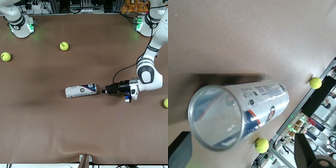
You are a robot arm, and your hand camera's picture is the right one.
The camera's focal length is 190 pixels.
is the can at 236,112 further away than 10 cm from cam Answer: Yep
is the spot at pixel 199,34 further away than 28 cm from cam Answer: Nope
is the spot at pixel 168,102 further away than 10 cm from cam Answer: Yep
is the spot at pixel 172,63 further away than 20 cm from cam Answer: Nope
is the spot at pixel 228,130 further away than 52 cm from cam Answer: Nope
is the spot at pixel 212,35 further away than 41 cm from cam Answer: Nope
